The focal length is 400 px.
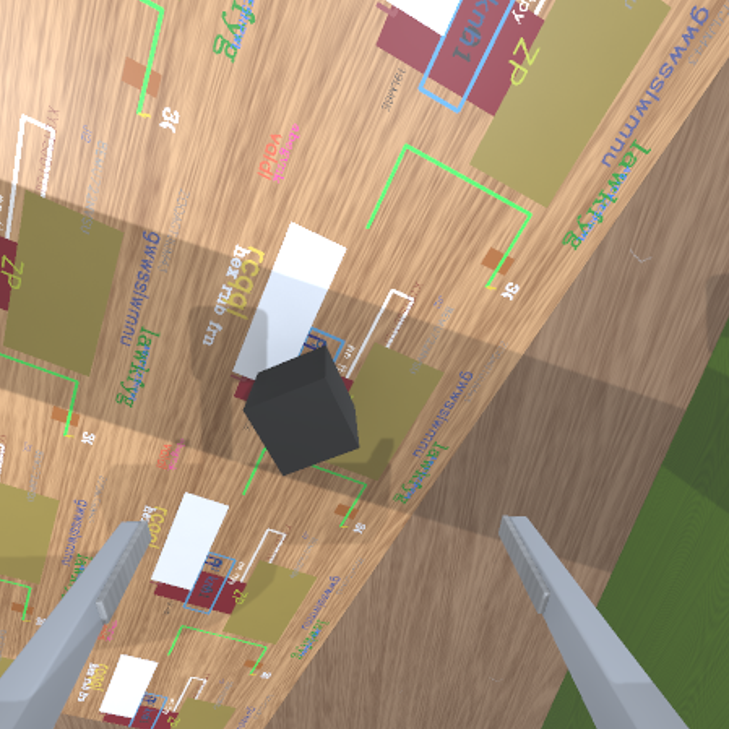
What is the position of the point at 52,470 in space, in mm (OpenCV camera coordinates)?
(-171, 58, 206)

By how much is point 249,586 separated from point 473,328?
21.4cm

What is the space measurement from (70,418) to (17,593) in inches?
5.75

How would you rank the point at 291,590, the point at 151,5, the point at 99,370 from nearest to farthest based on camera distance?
the point at 151,5, the point at 99,370, the point at 291,590

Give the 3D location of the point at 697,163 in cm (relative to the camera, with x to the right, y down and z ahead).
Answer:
(13.8, -8.4, 17.3)

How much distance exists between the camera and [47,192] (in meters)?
0.154

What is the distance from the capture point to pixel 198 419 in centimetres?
20.1

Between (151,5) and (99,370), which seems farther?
(99,370)

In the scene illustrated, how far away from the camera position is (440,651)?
29.5 cm

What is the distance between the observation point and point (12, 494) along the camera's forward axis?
0.210 m

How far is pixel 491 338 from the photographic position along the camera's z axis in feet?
0.645

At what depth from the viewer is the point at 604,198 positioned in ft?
0.574

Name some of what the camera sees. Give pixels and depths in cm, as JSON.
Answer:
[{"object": "block", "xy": [302, 411], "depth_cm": 16.2}]

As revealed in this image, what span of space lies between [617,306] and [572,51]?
0.108 m

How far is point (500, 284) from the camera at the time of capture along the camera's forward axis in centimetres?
18.6

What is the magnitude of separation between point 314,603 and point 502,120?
290 millimetres

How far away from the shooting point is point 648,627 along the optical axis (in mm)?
621
